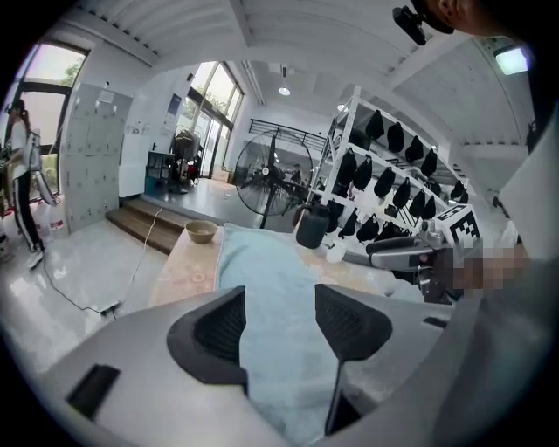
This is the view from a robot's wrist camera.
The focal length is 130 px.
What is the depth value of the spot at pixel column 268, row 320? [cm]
23.4 cm
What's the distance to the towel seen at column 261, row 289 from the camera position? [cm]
31.4 cm
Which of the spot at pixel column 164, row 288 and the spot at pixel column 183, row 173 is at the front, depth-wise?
the spot at pixel column 164, row 288
